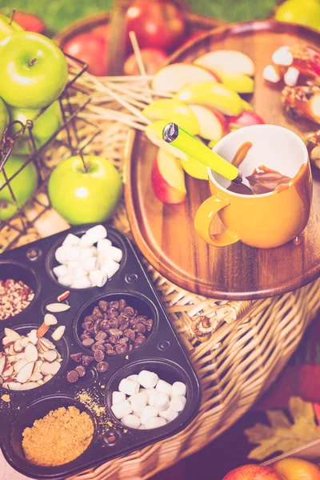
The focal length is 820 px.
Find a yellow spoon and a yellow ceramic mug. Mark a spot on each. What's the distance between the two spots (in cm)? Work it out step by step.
Yellow spoon: at (202, 154), depth: about 68.5 cm
Yellow ceramic mug: at (262, 208), depth: about 70.0 cm
Offset across the image: about 6.9 cm
Depth offset = 70.0 - 68.5 = 1.5 cm
Straight-line distance = sqrt(offset across the image^2 + depth offset^2) = sqrt(6.9^2 + 1.5^2) = 7.1 cm
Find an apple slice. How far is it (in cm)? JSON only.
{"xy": [212, 97], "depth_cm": 84.4}
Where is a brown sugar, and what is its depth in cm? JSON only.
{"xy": [58, 437], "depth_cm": 71.6}
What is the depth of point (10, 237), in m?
0.903
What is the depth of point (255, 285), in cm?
74.5
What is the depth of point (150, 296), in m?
0.778
